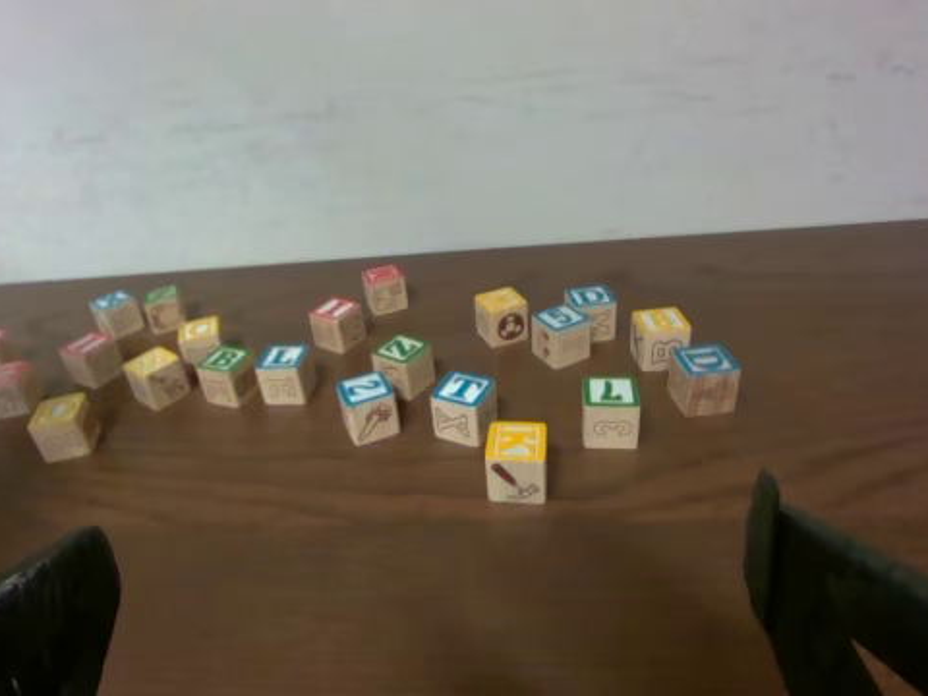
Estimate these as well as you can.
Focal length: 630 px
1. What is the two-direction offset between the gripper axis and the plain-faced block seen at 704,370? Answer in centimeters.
right by 16.1, then down by 8.9
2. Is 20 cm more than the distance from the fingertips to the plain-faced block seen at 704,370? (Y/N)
N
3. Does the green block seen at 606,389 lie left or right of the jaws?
right
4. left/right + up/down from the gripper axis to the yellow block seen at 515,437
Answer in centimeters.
right by 4.9, then down by 10.7
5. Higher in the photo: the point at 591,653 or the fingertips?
the fingertips
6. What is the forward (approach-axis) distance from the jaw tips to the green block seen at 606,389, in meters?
0.237
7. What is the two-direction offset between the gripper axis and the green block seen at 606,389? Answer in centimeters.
right by 10.4, then down by 9.7
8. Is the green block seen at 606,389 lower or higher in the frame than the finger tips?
higher
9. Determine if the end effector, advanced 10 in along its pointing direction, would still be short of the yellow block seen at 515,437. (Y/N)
N
